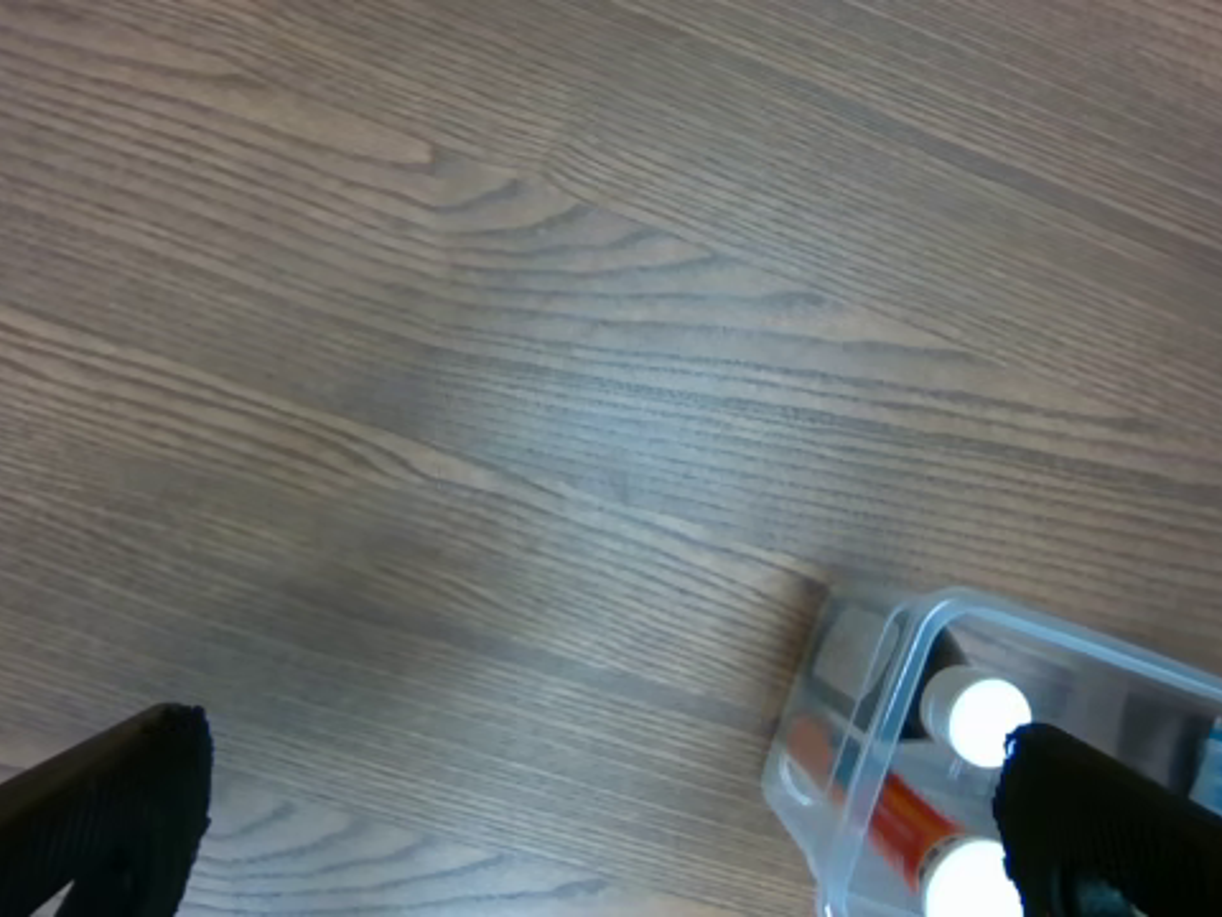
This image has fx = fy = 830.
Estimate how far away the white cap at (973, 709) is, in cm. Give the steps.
True span ≈ 2.7 cm
Endpoints: (949, 747), (994, 679)
Span in pixels = √((994 - 949)² + (747 - 679)²) = 82 px
Distance = focal length × true span / span in pixels = 830 × 2.7 / 82 = 27.3 cm
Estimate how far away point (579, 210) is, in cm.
36.2
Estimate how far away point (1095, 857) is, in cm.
7.7
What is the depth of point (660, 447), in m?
0.370
